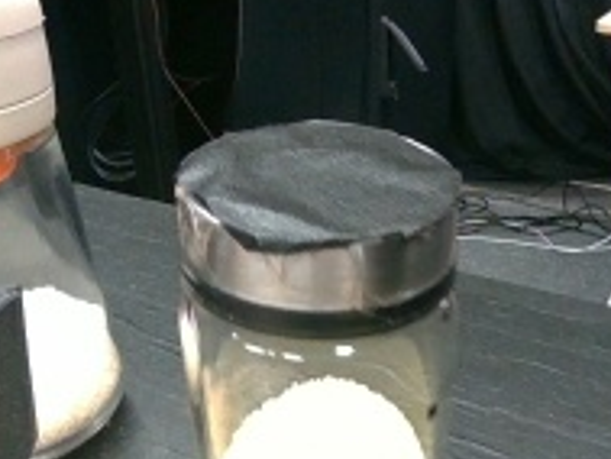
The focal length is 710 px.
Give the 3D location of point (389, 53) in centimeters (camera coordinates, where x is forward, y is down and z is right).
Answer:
(164.7, -40.7, 19.4)

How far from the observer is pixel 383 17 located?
158.4 cm

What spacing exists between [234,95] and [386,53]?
403 millimetres

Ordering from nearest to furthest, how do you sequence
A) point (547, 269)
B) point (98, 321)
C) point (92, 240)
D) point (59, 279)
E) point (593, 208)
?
point (59, 279)
point (98, 321)
point (92, 240)
point (547, 269)
point (593, 208)

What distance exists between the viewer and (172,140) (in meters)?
1.635

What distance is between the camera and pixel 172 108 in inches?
64.95

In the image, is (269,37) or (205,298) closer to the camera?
(205,298)

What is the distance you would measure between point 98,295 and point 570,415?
0.513 feet

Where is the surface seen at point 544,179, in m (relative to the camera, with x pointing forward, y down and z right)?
(2.271, -0.160, 0.769)

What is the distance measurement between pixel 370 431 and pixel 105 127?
1.659m

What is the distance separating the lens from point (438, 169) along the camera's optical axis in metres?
0.137

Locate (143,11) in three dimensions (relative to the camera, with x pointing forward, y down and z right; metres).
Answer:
(1.472, -0.451, -0.335)

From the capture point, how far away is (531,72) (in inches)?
82.95

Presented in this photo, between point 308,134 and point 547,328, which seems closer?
point 308,134

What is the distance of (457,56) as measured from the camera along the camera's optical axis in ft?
7.171

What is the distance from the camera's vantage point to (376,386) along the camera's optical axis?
128 mm

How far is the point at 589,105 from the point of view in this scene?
207.7 centimetres

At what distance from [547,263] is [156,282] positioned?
6.093ft

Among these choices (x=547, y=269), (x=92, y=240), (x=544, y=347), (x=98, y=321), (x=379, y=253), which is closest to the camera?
(x=379, y=253)

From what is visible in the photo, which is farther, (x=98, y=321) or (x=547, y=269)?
(x=547, y=269)

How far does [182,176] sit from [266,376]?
41 millimetres

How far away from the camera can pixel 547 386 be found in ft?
0.786
